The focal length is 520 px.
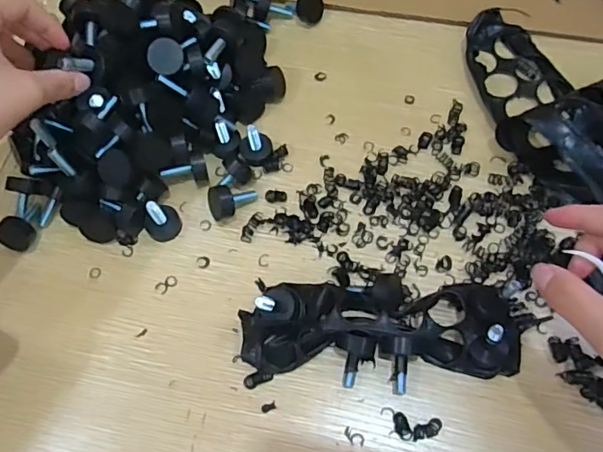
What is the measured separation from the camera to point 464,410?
0.313m

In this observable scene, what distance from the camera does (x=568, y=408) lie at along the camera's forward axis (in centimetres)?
30.9

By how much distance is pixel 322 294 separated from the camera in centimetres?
33.4

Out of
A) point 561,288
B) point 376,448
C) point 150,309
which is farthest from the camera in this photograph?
point 150,309

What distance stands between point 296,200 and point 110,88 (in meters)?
0.150

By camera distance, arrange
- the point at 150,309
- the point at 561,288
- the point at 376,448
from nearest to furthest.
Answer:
the point at 561,288 → the point at 376,448 → the point at 150,309

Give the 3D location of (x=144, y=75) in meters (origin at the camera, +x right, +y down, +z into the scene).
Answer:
(-0.110, -0.106, 0.370)

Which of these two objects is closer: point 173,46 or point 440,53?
point 173,46

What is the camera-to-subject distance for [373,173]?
1.272 feet

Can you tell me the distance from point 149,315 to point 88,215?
0.280 feet

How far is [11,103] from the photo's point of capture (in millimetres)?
295

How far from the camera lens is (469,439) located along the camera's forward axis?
30.5 cm

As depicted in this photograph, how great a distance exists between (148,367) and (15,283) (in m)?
0.119

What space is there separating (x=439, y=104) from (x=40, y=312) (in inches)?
13.03

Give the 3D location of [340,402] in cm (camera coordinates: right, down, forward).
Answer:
(2.4, 10.9, 32.0)

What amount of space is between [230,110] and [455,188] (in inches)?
7.16

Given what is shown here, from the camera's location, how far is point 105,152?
0.367 metres

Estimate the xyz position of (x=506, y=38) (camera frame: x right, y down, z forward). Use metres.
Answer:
(0.172, -0.157, 0.433)

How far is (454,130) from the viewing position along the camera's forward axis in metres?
0.399

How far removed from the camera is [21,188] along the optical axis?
389 mm

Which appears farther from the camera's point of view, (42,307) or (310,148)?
(310,148)

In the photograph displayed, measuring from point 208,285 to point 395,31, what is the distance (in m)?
0.271

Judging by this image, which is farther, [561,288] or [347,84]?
[347,84]
